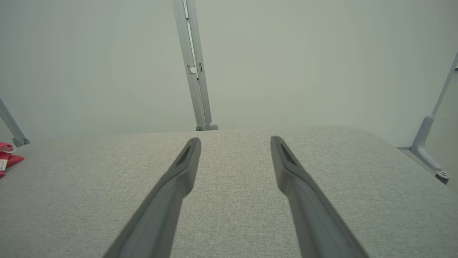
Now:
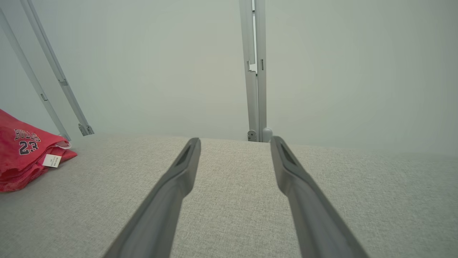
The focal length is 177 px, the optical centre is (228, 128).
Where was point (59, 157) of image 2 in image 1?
[5, 160]
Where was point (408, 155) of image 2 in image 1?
[299, 126]
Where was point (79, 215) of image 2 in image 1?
[38, 199]
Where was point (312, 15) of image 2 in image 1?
[235, 27]
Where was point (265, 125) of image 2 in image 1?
[211, 120]
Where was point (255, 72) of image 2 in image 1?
[196, 74]
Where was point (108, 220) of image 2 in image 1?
[66, 197]
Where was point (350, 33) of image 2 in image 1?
[265, 42]
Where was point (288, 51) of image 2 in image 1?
[221, 56]
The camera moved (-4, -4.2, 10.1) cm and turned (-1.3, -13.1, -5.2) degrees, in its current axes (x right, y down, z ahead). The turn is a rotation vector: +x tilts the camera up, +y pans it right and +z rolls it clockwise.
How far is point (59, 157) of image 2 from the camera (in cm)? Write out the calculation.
In image 1: (5, 160)
Lens distortion: too large to triangulate
Depth by eye ≈ 38.2 cm
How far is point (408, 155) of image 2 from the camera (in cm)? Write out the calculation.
In image 1: (299, 126)
Lens distortion: too large to triangulate
Depth by eye ≈ 30.3 cm
